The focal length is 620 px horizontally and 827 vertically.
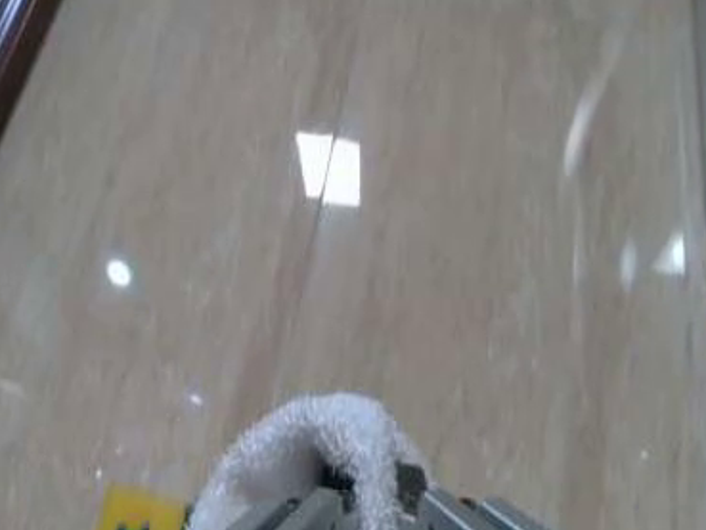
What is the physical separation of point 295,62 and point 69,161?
0.178m

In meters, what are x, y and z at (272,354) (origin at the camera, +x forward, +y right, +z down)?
(0.396, -0.051, 0.043)

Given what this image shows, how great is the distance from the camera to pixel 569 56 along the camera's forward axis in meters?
0.471

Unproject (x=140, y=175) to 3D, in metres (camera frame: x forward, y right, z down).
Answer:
(0.450, -0.155, -0.049)

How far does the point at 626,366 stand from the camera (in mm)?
381

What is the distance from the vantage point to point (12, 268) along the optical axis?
42.5 centimetres

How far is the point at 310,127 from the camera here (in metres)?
0.459

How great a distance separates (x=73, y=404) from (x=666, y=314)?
0.376 metres

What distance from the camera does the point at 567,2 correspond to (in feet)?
1.611

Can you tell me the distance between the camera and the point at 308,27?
1.624 ft

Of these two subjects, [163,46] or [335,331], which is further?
[163,46]

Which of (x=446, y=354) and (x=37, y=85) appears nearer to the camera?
(x=446, y=354)

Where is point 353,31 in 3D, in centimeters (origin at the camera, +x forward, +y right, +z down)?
(49.2, 0.0, -13.8)

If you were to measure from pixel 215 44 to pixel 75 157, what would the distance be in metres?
0.125

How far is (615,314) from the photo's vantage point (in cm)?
39.4

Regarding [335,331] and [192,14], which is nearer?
[335,331]

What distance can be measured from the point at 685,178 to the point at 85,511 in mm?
421

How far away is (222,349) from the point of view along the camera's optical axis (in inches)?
15.72

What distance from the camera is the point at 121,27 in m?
0.502

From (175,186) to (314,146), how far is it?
10.3cm

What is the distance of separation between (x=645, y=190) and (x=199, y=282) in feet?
1.001
